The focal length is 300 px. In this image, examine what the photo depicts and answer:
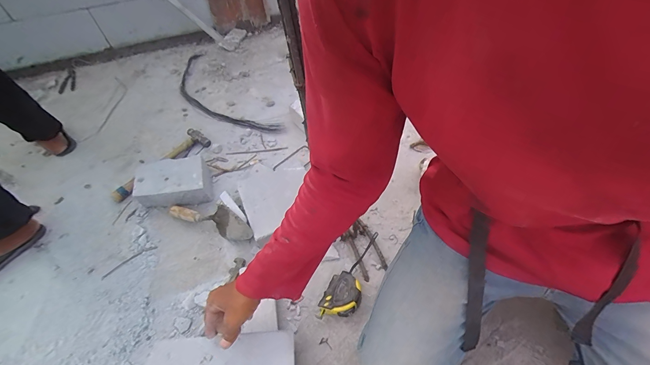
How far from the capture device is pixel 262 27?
5.442 feet

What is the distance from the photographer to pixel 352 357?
2.014ft

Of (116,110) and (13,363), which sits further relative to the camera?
(116,110)

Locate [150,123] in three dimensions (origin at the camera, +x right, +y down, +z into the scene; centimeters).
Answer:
(-66.8, -22.5, 115.0)

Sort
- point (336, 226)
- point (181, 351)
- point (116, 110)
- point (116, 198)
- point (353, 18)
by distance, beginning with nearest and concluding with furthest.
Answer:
1. point (353, 18)
2. point (336, 226)
3. point (181, 351)
4. point (116, 198)
5. point (116, 110)

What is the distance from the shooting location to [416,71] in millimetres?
232

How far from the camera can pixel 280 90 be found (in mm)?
1227

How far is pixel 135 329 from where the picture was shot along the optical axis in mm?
682

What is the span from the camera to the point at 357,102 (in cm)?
31.6

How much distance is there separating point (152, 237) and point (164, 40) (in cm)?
123.7

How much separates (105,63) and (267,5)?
0.89 m

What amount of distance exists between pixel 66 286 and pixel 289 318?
578 mm

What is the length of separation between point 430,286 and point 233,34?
1600 millimetres

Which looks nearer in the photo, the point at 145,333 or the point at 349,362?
the point at 349,362

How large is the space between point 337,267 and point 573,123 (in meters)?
0.61

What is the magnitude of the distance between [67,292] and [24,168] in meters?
0.58

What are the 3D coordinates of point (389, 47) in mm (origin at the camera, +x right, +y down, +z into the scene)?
(49, -103, 224)

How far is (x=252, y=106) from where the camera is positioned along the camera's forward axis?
1176 mm

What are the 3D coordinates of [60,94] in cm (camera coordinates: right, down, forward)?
(-119.2, -39.7, 135.8)

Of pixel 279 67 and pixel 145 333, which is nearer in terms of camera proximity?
pixel 145 333

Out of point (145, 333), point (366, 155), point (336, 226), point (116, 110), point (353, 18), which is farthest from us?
point (116, 110)

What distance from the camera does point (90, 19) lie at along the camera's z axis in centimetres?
163.4

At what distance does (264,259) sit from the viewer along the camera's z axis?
45.5cm
